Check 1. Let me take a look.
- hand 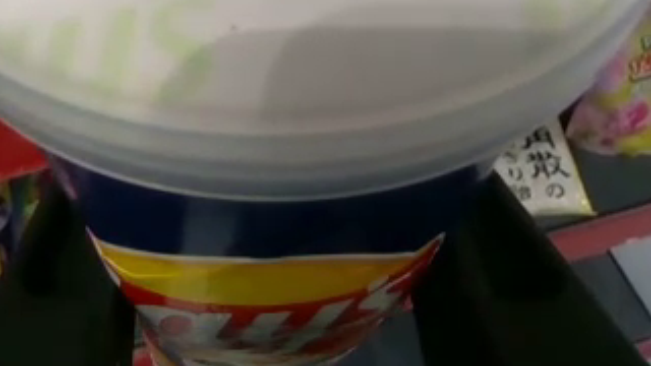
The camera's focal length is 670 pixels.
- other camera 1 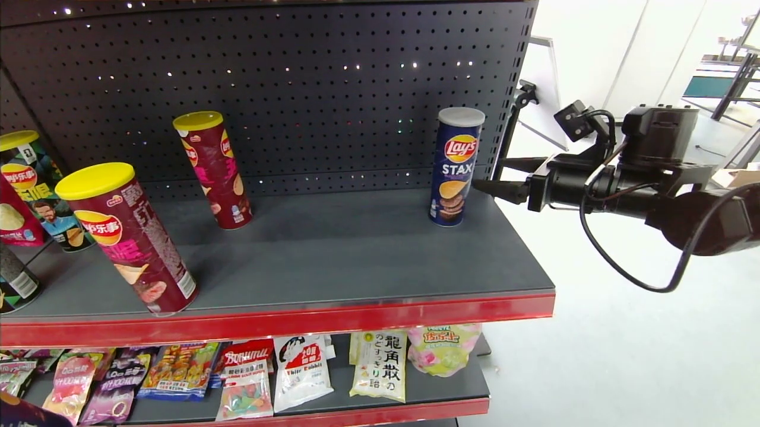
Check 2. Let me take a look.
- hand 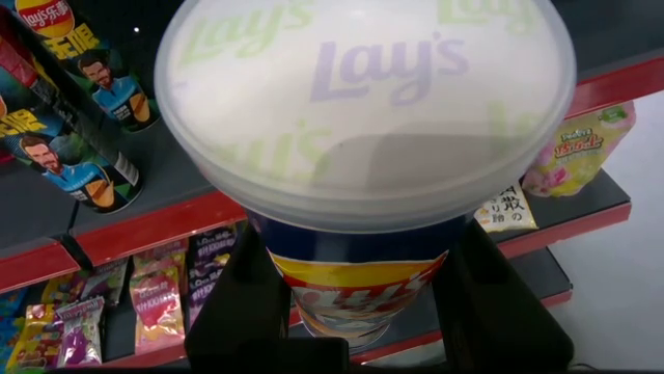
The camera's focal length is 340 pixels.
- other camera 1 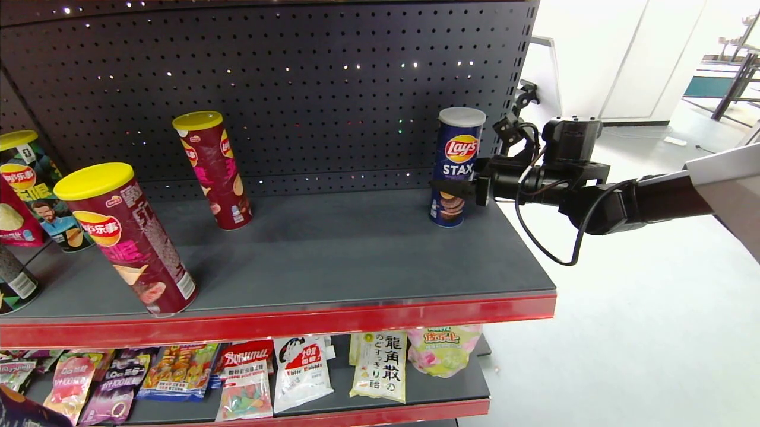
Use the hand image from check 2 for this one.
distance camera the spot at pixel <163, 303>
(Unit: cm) 73.0
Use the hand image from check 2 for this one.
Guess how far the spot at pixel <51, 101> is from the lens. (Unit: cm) 28.3
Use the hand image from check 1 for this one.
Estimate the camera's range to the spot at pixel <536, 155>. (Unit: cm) 77.9
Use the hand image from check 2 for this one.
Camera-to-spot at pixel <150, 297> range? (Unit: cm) 73.6
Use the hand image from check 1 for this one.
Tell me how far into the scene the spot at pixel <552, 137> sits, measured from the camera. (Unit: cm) 78.8
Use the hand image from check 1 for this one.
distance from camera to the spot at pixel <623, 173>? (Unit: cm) 80.0
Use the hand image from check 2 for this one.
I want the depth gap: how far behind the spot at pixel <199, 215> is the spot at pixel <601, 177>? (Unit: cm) 37.3
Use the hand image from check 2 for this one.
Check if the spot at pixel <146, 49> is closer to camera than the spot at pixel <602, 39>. no
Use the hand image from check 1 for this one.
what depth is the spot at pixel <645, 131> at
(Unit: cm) 77.9
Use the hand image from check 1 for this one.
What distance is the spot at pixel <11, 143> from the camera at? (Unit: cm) 34.1
